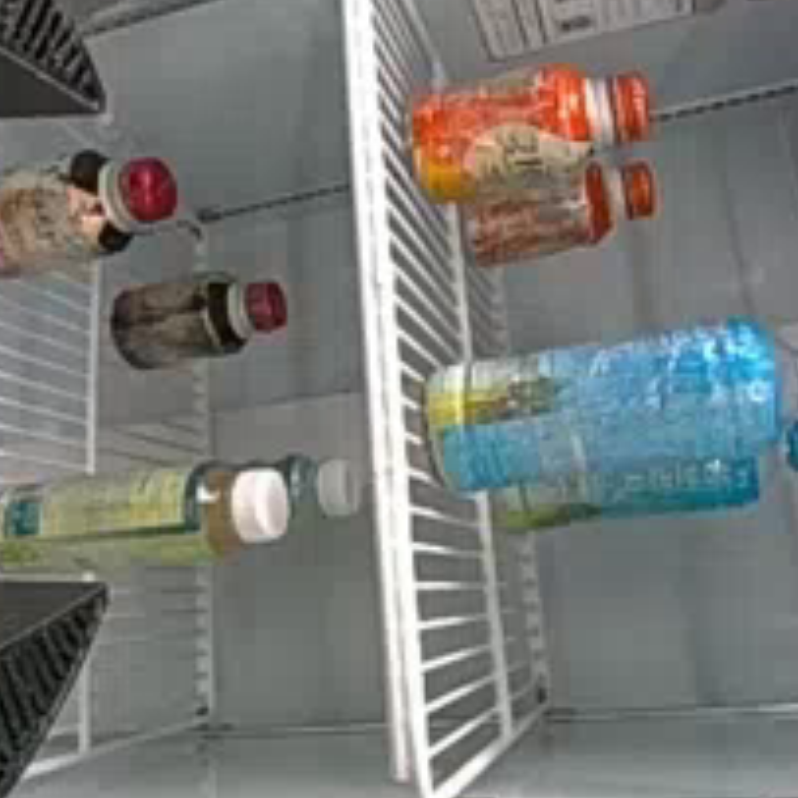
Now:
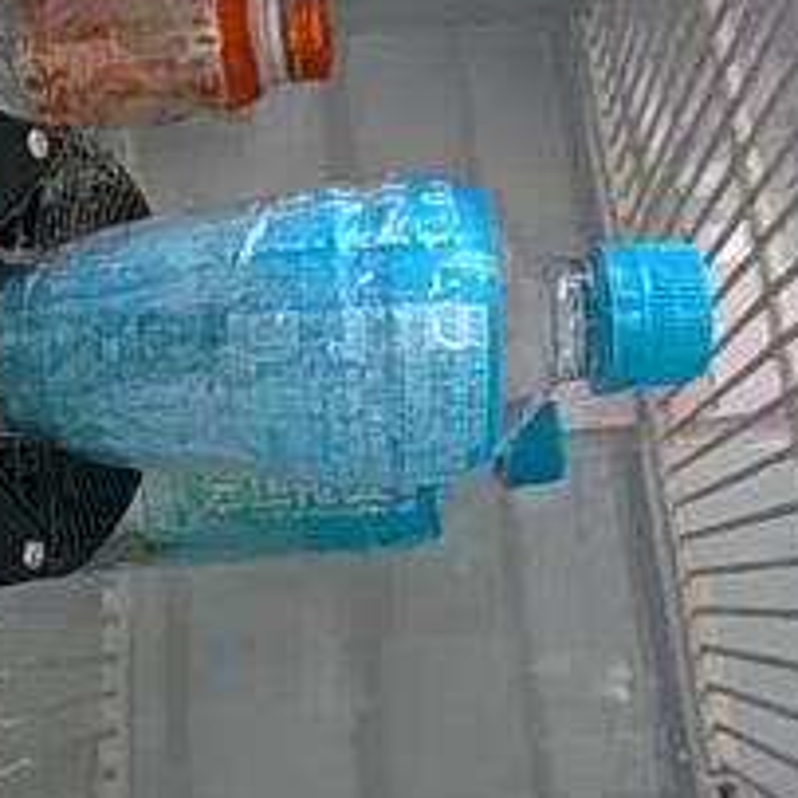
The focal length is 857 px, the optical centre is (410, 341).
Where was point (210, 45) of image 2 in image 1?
[583, 210]
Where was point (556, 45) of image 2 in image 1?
[794, 141]
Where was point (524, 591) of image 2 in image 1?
out of view
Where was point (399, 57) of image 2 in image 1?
[674, 162]
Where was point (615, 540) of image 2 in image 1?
out of view
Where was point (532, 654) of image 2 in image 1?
out of view
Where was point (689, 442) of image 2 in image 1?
out of view
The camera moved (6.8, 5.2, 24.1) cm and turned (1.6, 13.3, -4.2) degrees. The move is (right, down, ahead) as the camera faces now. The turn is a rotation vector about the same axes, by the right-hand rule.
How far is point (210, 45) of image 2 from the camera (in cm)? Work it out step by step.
Same point in image 1: (583, 210)
Lens distortion: small
With the camera's turn undone = (583, 210) rotated by (-1.6, -13.3, 4.2) degrees = (390, 242)
Parallax in y = 242 - 45 = 197 px
Pixels from centre = 242 - 341 = -99 px
Depth = (focal length · move down - pixels from centre · move ahead) / parallax = (857 · 5.2 - (-99) · 24.1) / 197 = (4456.4 - (-2385.9)) / 197 = 6842.3 / 197 = 34.7 cm
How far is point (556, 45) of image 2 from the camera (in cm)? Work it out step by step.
Same point in image 1: (794, 141)
Lens distortion: small
With the camera's turn undone = (794, 141) rotated by (-1.6, -13.3, 4.2) degrees = (584, 199)
Parallax in y = 199 - 45 = 154 px
Pixels from centre = 199 - 341 = -142 px
Depth = (focal length · move down - pixels from centre · move ahead) / parallax = (857 · 5.2 - (-142) · 24.1) / 154 = (4456.4 - (-3422.2)) / 154 = 7878.6 / 154 = 51.2 cm
